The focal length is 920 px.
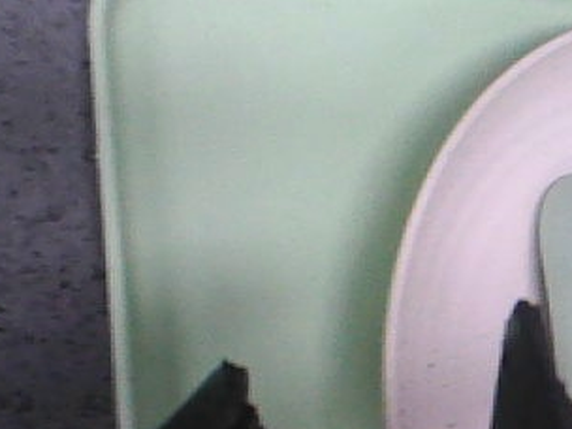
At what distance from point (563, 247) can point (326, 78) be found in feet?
0.262

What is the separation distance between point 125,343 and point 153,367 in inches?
0.46

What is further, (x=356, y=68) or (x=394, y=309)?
(x=356, y=68)

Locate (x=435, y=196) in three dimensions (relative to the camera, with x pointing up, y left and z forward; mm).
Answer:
(4, -37, 224)

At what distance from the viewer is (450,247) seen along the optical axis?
237 millimetres

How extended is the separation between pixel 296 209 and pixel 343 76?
0.041 meters

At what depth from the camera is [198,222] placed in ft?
0.764

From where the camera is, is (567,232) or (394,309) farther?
(567,232)

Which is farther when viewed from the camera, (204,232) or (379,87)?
(379,87)

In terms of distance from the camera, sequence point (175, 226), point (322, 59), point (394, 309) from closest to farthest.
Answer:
point (394, 309) < point (175, 226) < point (322, 59)

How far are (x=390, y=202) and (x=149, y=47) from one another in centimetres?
7.4

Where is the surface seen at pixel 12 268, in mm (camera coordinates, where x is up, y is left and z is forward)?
(-12, 62, 220)

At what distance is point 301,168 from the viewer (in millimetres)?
244

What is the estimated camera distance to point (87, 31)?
239 millimetres

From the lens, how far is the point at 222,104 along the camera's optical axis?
9.52 inches

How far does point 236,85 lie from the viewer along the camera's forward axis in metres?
0.244

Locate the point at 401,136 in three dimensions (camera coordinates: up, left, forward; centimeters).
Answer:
(2.2, -3.2, 25.6)

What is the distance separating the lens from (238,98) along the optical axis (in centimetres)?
24.3

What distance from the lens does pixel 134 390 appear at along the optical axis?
0.707 feet

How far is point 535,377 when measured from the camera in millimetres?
117

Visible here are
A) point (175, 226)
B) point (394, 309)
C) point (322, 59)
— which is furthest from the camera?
point (322, 59)

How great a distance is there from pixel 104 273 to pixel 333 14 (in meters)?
0.095
